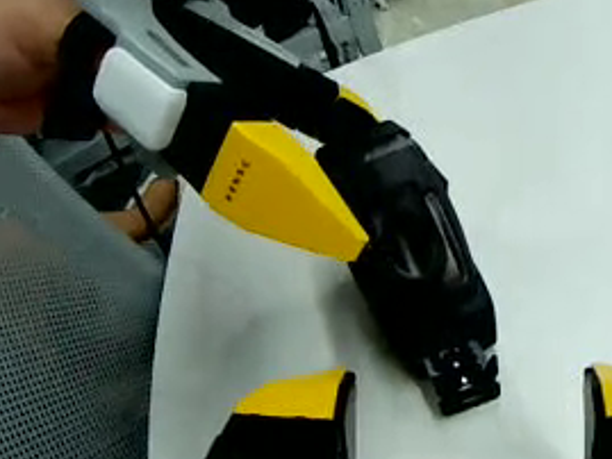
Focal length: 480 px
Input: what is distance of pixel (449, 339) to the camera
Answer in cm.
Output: Roughly 16.7 cm
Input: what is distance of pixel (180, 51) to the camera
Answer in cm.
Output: Roughly 14.9 cm
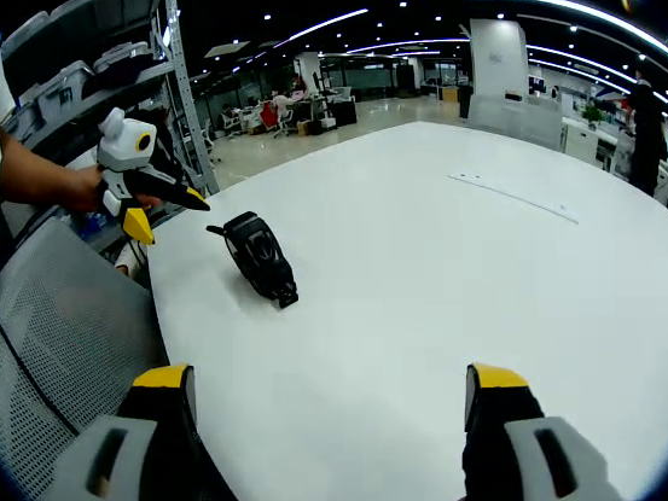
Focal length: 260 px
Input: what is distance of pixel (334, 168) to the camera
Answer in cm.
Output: Roughly 60.7 cm
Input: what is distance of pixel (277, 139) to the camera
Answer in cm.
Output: Roughly 440.7 cm
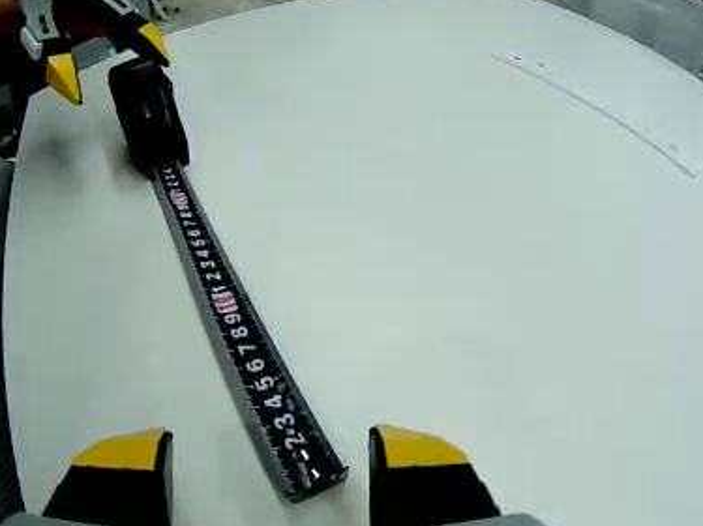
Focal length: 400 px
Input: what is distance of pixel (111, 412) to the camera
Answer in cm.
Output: Roughly 15.6 cm
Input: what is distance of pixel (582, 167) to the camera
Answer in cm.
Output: Roughly 28.9 cm
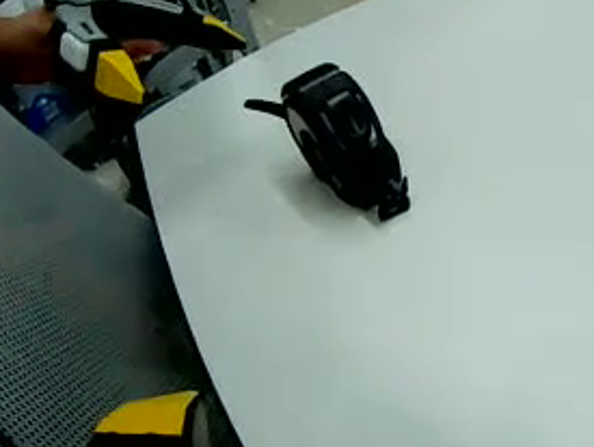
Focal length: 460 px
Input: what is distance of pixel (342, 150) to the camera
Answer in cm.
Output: Roughly 27.8 cm
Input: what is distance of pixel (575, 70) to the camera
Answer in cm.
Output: Roughly 33.6 cm
